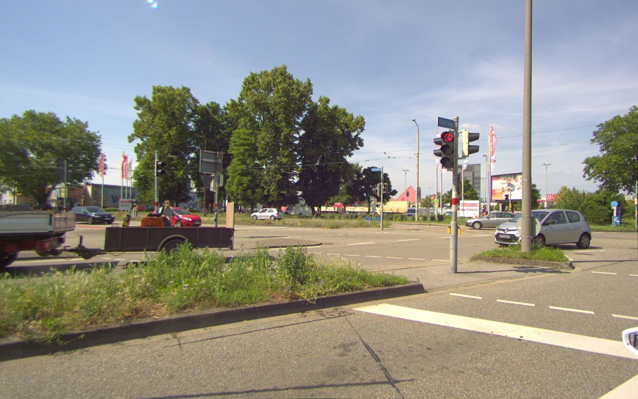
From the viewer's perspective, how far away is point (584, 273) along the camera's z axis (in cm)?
722

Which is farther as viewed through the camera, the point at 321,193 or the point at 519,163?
the point at 321,193

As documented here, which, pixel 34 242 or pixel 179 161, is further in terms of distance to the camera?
pixel 179 161

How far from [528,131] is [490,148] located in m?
35.5

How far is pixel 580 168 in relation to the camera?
130 ft

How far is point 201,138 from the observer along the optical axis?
57.3 meters

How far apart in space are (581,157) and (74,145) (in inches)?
3575

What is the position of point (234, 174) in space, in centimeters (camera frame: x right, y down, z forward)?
(-1356, -404, 5077)

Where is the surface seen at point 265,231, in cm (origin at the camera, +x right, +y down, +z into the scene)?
(-328, 168, 1933)

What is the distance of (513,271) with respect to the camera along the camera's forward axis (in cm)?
745

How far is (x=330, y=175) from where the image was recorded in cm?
5324

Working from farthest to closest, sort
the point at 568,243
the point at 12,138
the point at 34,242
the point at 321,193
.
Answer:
the point at 12,138, the point at 321,193, the point at 568,243, the point at 34,242

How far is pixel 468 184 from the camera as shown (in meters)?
66.8

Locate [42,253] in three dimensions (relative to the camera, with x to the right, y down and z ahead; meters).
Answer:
(-7.22, 1.27, 8.46)

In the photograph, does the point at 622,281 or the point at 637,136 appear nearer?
the point at 622,281

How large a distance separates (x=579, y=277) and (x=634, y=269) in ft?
7.25

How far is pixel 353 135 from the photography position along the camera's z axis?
53.1m

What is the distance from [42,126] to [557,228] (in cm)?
9121

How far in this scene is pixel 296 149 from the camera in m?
48.8

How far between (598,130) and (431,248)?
39402mm

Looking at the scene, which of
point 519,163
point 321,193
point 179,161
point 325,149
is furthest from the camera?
point 179,161

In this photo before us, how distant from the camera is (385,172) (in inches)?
2211

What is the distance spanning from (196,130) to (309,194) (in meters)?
24.3
